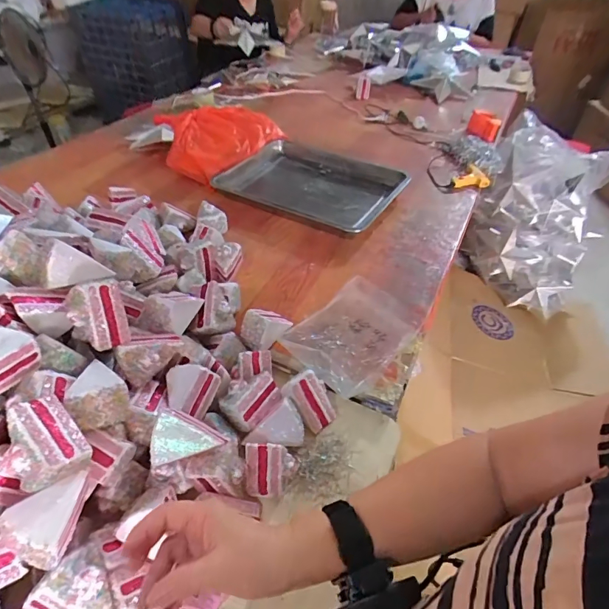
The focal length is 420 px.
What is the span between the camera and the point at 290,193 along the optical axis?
3.638ft

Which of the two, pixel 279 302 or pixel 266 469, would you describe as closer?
pixel 266 469

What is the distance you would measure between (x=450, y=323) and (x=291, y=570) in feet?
4.88

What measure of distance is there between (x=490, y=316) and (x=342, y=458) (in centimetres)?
138.3

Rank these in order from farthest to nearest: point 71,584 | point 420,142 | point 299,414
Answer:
point 420,142 → point 299,414 → point 71,584

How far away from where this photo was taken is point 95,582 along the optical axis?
43.0 centimetres

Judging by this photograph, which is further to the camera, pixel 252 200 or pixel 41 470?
pixel 252 200

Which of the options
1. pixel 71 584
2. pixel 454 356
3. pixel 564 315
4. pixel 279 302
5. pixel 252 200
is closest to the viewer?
pixel 71 584

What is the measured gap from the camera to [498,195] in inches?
64.55

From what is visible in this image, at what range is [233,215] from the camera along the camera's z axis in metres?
1.00

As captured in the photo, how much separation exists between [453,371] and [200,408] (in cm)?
119.5

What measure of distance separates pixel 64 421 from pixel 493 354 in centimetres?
155.6

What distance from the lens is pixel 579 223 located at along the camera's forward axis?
167.9 centimetres

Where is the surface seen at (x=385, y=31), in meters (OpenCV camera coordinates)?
(0.394, -1.320, 2.009)

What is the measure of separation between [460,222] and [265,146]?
22.90 inches

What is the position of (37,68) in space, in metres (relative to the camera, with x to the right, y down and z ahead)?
(-1.302, -1.151, 2.034)

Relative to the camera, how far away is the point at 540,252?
1744 millimetres

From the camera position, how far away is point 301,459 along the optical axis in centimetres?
61.3

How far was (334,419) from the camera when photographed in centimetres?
66.2

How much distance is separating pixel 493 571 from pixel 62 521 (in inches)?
15.59

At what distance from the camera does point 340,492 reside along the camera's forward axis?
1.926 feet

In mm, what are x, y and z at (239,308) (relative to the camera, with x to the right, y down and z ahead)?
(-117, 7, 757)

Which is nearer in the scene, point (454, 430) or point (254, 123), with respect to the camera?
point (254, 123)
